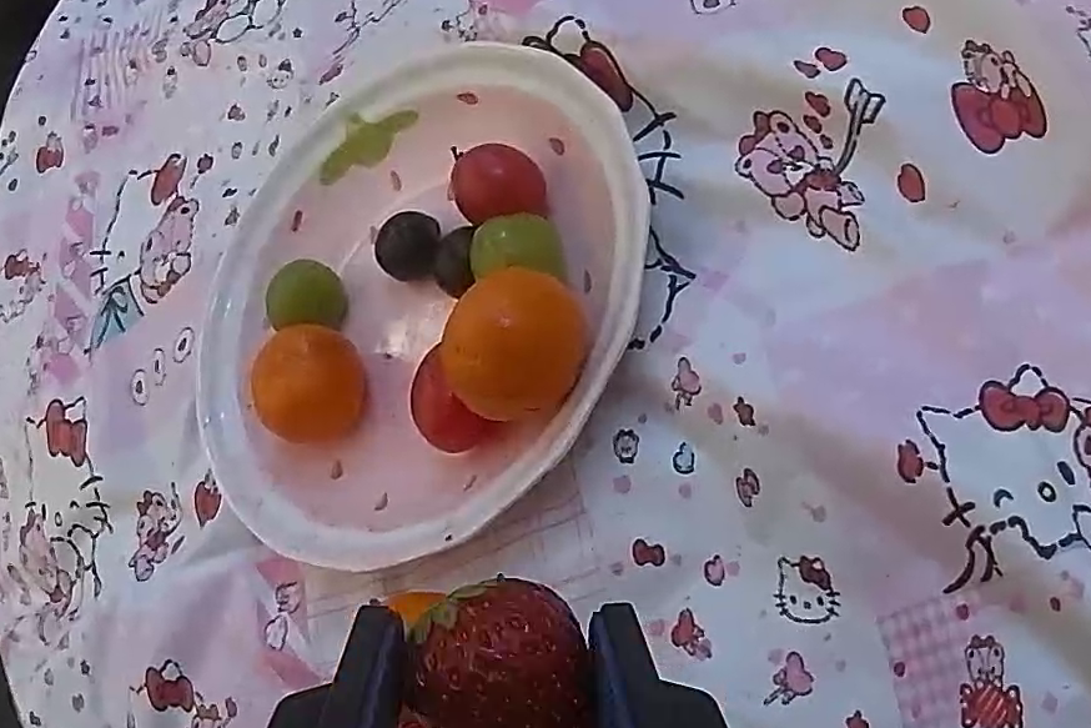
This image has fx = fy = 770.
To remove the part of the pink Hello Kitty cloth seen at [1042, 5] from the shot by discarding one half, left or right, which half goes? right
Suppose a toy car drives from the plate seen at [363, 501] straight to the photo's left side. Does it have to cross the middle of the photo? no
